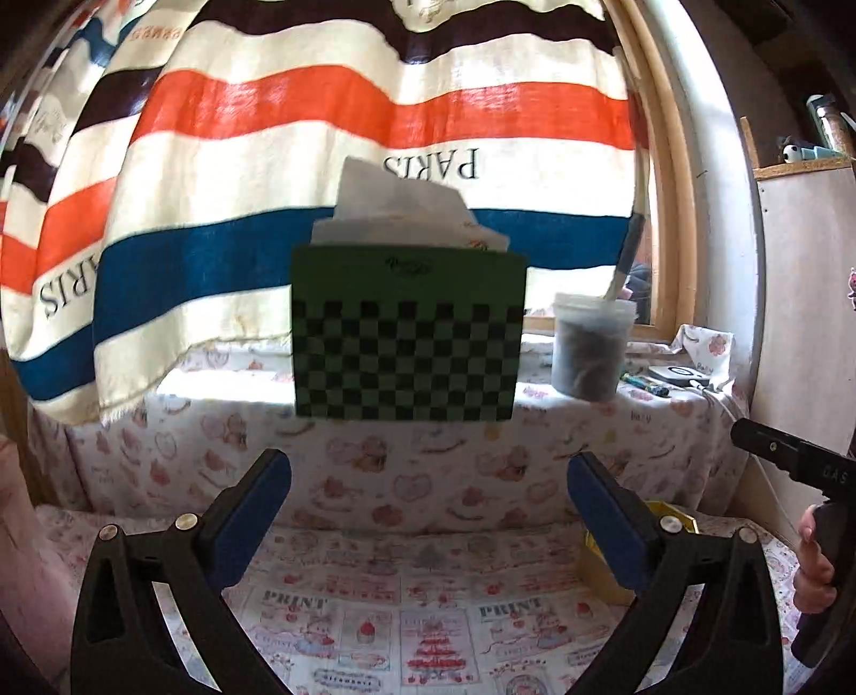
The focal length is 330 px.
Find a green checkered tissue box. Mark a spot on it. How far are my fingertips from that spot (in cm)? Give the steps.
Where the fingertips would meet: at (425, 442), depth ≈ 13.1 cm
Green checkered tissue box: at (399, 331), depth ≈ 23.0 cm
Ahead = object depth - fingertip depth = 23.0 - 13.1 = 9.9 cm
Right of the fingertips ≈ -1.8 cm
Down from the fingertips ≈ -5.3 cm
Distance = sqrt(ahead^2 + right^2 + down^2) = sqrt(9.9^2 + (-1.8)^2 + (-5.3)^2) = 11.4 cm
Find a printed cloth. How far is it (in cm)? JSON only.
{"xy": [194, 143], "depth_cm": 17.7}
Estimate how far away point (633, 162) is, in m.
0.238
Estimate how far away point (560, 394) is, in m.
0.306
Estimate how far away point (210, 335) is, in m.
0.238
